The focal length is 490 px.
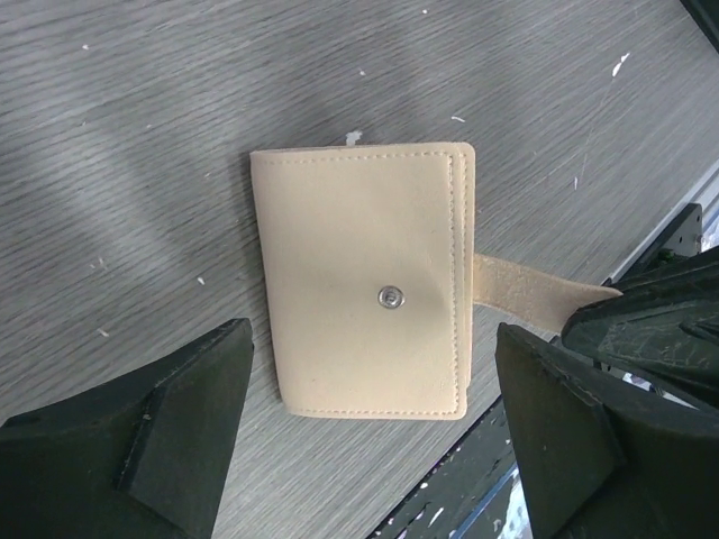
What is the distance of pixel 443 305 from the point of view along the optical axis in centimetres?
16.8

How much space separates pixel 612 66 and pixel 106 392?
1.156 ft

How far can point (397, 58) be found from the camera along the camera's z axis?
20.8 centimetres

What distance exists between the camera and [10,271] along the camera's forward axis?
14.1cm

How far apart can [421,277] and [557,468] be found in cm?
8.1

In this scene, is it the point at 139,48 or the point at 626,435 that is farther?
the point at 139,48

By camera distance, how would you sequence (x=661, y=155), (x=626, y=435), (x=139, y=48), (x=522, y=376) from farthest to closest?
(x=661, y=155) > (x=139, y=48) > (x=522, y=376) > (x=626, y=435)

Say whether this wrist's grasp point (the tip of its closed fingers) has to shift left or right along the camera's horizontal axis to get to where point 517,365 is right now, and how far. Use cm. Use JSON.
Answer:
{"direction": "right", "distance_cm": 3.8}

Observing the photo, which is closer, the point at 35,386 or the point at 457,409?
the point at 35,386

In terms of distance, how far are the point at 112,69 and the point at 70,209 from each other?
0.04 metres

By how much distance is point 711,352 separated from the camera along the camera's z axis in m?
0.14

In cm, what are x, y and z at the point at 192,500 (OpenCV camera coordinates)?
(-3.5, 4.9, 10.4)

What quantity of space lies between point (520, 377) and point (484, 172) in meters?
0.16

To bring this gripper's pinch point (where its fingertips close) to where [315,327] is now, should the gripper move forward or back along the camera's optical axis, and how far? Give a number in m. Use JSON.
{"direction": "forward", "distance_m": 0.033}

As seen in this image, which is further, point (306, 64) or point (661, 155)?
point (661, 155)

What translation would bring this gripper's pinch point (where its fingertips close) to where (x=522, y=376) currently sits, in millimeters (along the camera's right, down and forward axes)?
(38, 8, -28)

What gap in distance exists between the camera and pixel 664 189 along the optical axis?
0.41m

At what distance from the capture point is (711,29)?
1.285ft

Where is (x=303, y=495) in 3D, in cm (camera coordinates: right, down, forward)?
(-2.6, 10.5, 22.5)

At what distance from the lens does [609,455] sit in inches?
2.94

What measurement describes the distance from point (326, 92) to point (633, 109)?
268mm

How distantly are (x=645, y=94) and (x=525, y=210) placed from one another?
164mm

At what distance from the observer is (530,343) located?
119mm

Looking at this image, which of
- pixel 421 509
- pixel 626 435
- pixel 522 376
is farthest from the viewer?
pixel 421 509

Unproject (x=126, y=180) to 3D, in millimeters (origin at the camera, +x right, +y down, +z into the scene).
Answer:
(-73, -28, 154)

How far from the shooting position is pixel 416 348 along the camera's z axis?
6.94 inches

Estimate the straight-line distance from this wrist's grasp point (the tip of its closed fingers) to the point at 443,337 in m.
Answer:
0.04
